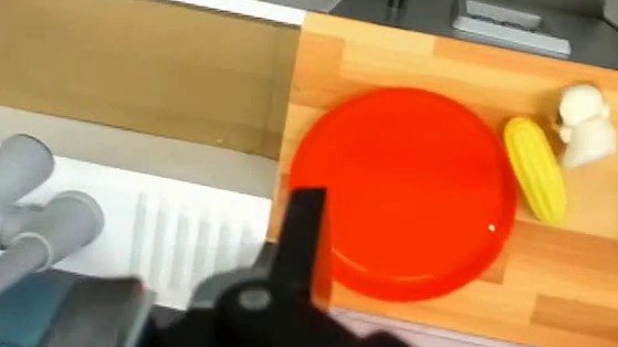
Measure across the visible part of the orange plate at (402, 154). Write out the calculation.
Actual size ≈ 17.7 cm
Edge pixels: (362, 95), (454, 289)
Size in pixels = √((454 − 362)² + (289 − 95)²) = 215 px
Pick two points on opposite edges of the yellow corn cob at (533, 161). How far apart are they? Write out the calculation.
Actual size ≈ 8.9 cm
Edge pixels: (515, 118), (558, 222)
Size in pixels = √((558 − 515)² + (222 − 118)²) = 113 px
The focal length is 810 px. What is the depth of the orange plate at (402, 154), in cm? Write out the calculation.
Depth = focal length × actual size / size in pixels = 810 × 17.7 / 215 = 66.7 cm
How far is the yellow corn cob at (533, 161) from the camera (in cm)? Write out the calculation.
Depth = focal length × actual size / size in pixels = 810 × 8.9 / 113 = 63.8 cm
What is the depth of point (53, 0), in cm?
74.9
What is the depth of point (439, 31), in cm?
67.9
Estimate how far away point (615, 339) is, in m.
0.681
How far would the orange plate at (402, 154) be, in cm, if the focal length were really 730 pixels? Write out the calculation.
Depth = focal length × actual size / size in pixels = 730 × 17.7 / 215 = 60.1 cm
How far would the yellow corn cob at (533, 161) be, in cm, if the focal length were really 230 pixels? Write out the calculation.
Depth = focal length × actual size / size in pixels = 230 × 8.9 / 113 = 18.1 cm
